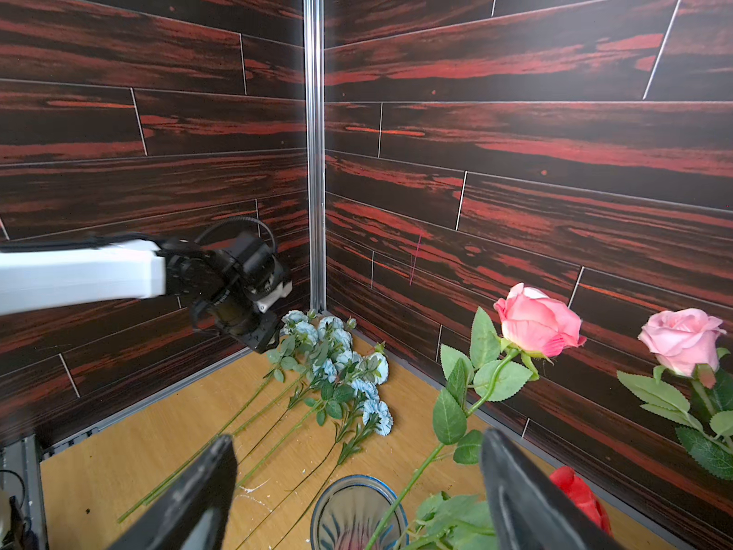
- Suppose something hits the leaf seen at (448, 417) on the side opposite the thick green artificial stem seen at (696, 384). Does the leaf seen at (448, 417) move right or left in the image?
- right
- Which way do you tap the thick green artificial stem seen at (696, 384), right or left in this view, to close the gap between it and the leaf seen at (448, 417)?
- left
